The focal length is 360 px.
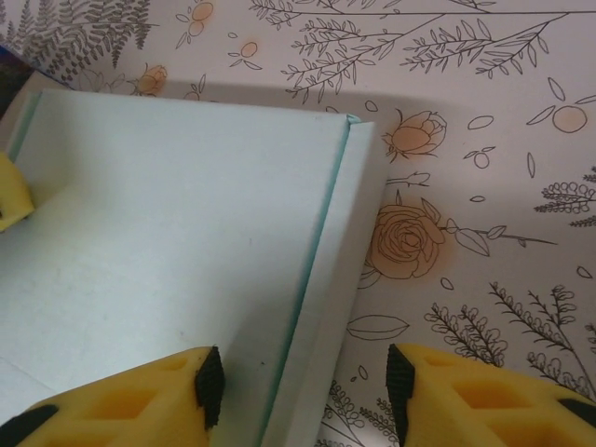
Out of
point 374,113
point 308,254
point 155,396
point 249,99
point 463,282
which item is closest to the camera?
point 155,396

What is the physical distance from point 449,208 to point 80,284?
5.03 inches

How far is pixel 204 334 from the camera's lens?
0.330 ft

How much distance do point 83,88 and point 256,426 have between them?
0.697 feet

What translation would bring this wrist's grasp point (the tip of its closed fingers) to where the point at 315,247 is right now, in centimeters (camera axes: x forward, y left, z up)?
(0.2, -0.3, 2.9)

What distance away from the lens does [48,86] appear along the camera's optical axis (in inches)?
7.68

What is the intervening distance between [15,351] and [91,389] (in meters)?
0.088

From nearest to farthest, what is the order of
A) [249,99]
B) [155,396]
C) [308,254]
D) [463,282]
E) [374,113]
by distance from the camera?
1. [155,396]
2. [308,254]
3. [463,282]
4. [374,113]
5. [249,99]

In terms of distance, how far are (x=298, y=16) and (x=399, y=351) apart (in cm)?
14.9

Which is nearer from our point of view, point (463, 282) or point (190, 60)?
point (463, 282)

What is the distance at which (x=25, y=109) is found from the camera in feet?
0.504

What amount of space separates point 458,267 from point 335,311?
4.5 centimetres

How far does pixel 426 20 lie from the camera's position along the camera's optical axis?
140 millimetres

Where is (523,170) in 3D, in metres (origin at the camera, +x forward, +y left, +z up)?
(0.117, -0.072, 0.017)

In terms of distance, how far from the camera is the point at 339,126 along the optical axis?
0.101 m

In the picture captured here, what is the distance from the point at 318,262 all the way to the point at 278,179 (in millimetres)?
27

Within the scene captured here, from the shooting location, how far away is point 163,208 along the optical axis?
117 millimetres

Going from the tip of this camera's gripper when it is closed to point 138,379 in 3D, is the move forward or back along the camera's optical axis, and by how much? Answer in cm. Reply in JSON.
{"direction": "back", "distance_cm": 2.2}

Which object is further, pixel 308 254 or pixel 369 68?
pixel 369 68

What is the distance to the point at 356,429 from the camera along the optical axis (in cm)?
11.8

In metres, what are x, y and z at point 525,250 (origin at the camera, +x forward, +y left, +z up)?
(0.112, -0.070, -0.008)

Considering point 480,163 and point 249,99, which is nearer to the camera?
point 480,163

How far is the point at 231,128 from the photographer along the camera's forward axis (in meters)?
0.115

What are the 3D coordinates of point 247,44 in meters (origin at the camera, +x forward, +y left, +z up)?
(0.172, 0.025, 0.085)

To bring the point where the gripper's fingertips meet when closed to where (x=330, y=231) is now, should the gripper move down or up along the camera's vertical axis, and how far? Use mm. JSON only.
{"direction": "up", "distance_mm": 33}

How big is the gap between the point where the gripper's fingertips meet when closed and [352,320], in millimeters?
37

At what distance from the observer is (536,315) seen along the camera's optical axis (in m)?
0.107
